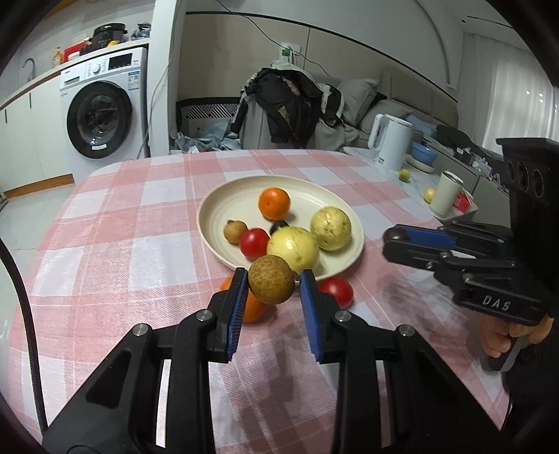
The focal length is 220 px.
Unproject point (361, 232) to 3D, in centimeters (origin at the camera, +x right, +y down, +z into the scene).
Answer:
(10.4, 1.7, 24.2)

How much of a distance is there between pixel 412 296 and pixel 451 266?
127 mm

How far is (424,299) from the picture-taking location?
19.7cm

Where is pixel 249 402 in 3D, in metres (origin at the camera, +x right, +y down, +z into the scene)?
(-0.018, 0.133, 0.112)

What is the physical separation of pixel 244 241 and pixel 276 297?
0.343 feet

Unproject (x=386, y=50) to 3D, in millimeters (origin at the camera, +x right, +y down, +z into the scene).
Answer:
(1254, -1874, 1588)

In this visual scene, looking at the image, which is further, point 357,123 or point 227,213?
point 357,123

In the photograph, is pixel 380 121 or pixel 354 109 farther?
pixel 354 109

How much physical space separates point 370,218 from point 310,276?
25.1cm

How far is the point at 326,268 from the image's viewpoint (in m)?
0.223

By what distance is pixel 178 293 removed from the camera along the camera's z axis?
7.08 inches

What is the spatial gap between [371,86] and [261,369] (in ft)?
5.722

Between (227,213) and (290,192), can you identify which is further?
(290,192)

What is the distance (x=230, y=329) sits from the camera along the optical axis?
7.4 cm

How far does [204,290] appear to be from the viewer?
0.617ft

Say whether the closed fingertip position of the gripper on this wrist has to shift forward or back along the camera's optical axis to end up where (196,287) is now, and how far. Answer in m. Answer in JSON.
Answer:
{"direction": "forward", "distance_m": 0.059}

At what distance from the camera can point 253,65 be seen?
1.460 meters

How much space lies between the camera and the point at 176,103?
1.413 metres

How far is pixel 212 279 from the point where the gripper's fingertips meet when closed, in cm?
9.6

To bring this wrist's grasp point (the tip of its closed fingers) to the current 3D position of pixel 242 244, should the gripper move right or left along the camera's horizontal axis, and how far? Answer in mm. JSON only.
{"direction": "left", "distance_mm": 31}

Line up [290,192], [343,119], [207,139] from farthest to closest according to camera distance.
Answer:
1. [207,139]
2. [343,119]
3. [290,192]

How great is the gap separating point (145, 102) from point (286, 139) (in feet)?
2.866

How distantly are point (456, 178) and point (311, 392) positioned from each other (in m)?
0.766

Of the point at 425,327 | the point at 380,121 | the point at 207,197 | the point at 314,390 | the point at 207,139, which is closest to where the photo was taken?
the point at 314,390

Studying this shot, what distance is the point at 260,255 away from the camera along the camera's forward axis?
0.210 meters

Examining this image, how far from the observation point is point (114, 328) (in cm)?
13.3

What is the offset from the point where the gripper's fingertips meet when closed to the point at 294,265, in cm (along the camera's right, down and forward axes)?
(1.7, 0.5, 4.9)
